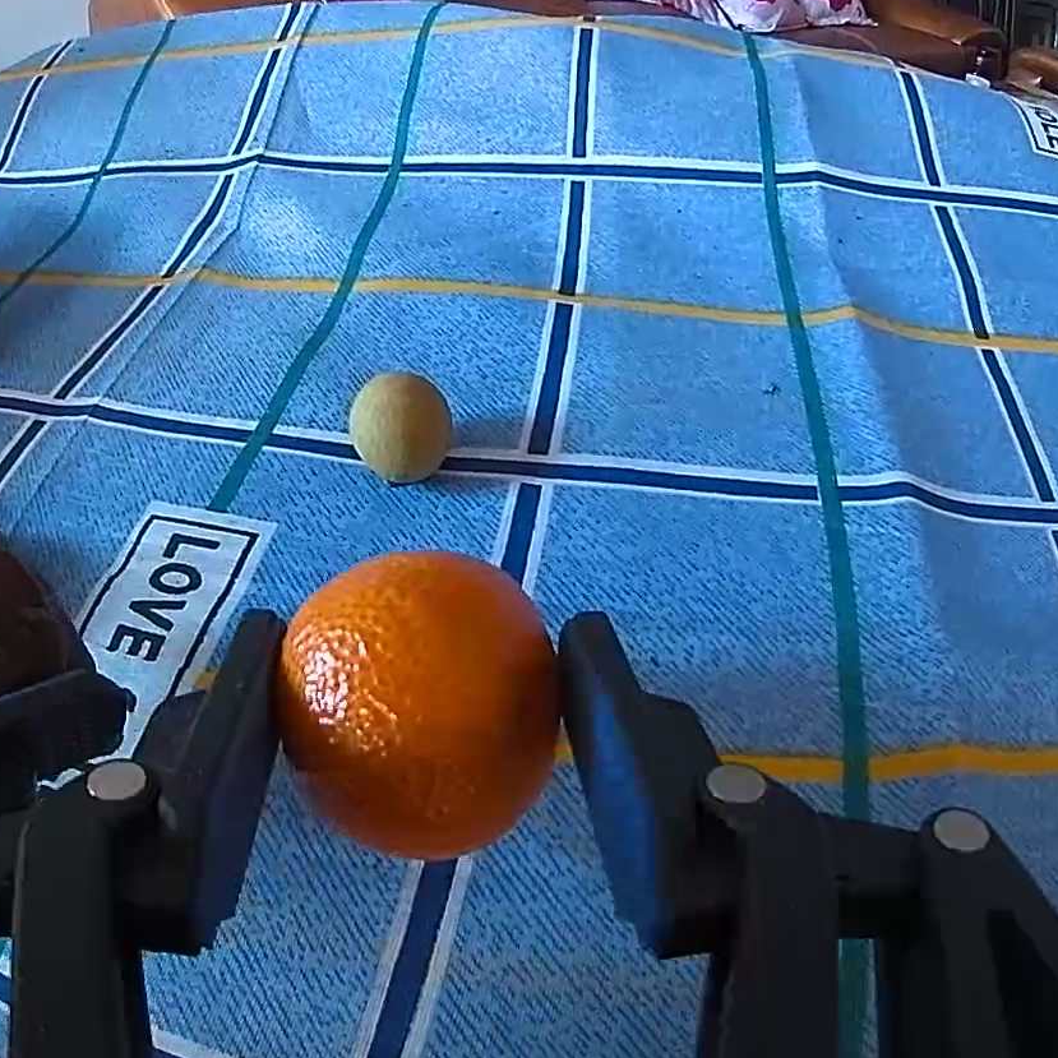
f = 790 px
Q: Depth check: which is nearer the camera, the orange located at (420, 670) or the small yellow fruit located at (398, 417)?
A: The orange
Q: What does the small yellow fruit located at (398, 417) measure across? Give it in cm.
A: 2.6 centimeters
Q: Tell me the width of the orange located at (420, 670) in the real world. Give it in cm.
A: 3.8 centimeters
